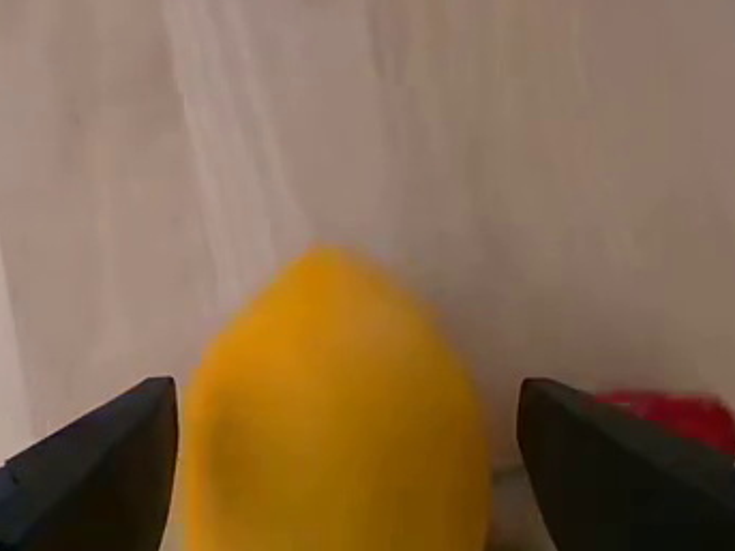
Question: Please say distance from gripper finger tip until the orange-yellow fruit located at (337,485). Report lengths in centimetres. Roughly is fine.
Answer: 1

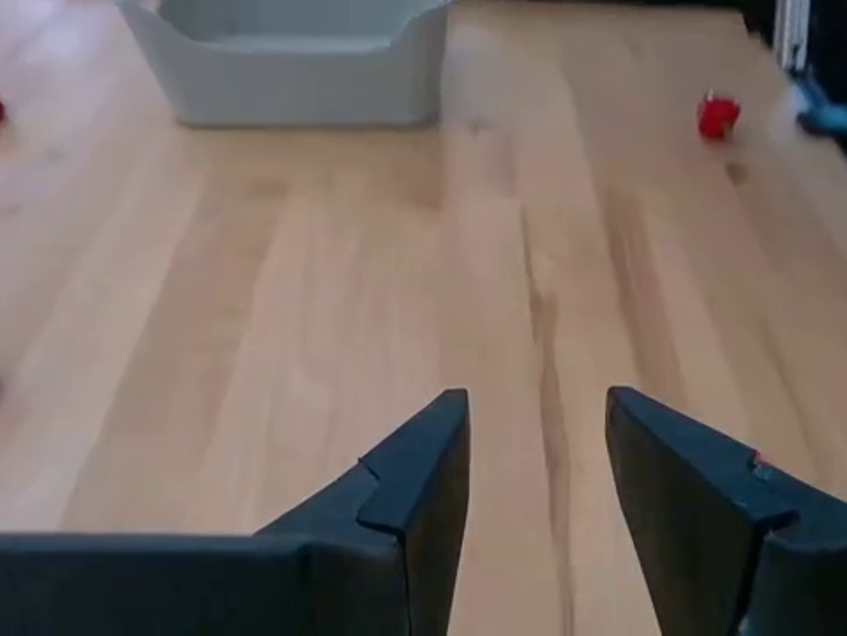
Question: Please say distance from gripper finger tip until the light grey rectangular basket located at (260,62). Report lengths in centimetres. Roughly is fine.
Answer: 32

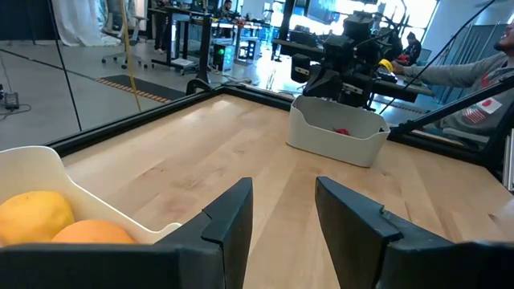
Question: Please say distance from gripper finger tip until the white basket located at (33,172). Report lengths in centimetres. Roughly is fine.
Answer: 25

